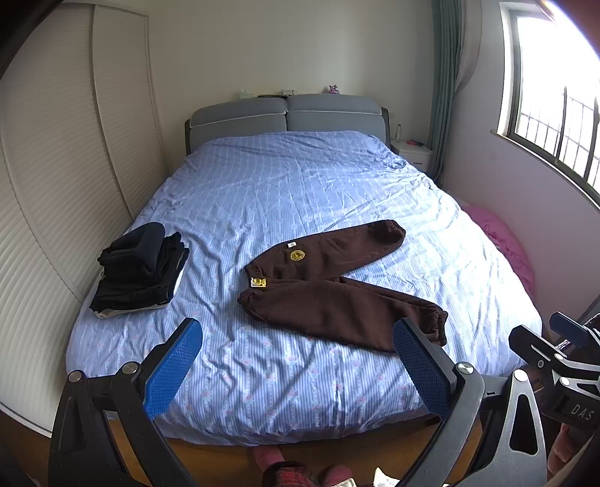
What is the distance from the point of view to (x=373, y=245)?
0.74 meters

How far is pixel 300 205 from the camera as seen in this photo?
936 millimetres

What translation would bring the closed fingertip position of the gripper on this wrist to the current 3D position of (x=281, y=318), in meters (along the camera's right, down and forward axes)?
(-0.038, 0.119, 0.411)

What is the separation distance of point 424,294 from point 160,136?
2.67 meters

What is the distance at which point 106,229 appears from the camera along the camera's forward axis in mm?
1250

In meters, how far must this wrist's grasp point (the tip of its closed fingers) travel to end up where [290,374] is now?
0.41

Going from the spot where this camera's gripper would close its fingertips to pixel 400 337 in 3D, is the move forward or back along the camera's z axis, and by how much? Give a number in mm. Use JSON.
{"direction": "back", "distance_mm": 27}

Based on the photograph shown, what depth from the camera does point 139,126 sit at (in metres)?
1.53

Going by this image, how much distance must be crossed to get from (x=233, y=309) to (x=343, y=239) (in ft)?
1.36

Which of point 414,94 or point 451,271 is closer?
point 451,271

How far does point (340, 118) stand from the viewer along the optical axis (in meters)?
1.73

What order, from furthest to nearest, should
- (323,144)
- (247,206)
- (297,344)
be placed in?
(323,144) > (247,206) > (297,344)

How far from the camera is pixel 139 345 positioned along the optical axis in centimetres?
50.2

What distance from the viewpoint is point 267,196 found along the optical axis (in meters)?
1.01

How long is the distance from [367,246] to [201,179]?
1.03m

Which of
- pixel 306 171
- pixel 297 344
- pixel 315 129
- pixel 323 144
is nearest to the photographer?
pixel 297 344

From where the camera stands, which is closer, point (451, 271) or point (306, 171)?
point (451, 271)

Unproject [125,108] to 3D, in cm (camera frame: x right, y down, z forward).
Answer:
(-149.1, -126.3, 126.3)

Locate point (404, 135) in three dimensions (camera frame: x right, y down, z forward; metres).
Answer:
(1.184, -1.336, 2.125)

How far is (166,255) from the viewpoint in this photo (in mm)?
617

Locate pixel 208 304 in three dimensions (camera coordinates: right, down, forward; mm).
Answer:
(-248, 139, 599)

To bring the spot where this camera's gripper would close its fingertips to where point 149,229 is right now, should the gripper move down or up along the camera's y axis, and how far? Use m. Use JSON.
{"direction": "up", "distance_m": 0.110}

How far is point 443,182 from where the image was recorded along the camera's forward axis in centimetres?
196.7

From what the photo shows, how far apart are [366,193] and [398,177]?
352mm

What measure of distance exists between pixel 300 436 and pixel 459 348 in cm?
47.9

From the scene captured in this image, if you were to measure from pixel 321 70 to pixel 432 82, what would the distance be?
4.164 feet

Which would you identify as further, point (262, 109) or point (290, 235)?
point (262, 109)
